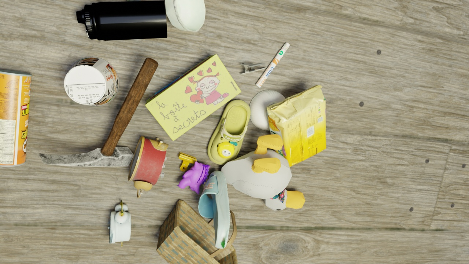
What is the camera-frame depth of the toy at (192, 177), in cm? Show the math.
Edge pixels: (196, 161), (182, 188)
Actual size across the line of sight ~ 8.5 cm
Size in the image = sqrt((196 - 182)**2 + (188 - 161)**2) = 30 px
Focal length ~ 340 px
Depth = focal length * actual size / size in the image = 340 * 8.5 / 30 = 96.3 cm
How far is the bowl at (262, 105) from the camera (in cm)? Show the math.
Edge pixels: (274, 90), (256, 127)
Actual size across the line of sight ~ 11.5 cm
Size in the image = sqrt((274 - 256)**2 + (127 - 90)**2) = 41 px
Depth = focal length * actual size / size in the image = 340 * 11.5 / 41 = 95.4 cm
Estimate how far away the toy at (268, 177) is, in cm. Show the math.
Edge pixels: (266, 134), (294, 209)
Actual size across the line of sight ~ 22.1 cm
Size in the image = sqrt((294 - 266)**2 + (209 - 134)**2) = 80 px
Depth = focal length * actual size / size in the image = 340 * 22.1 / 80 = 93.9 cm
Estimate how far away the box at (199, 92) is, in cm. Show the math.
Edge pixels: (157, 122), (228, 71)
Actual size across the line of sight ~ 22.6 cm
Size in the image = sqrt((228 - 157)**2 + (122 - 71)**2) = 87 px
Depth = focal length * actual size / size in the image = 340 * 22.6 / 87 = 88.3 cm
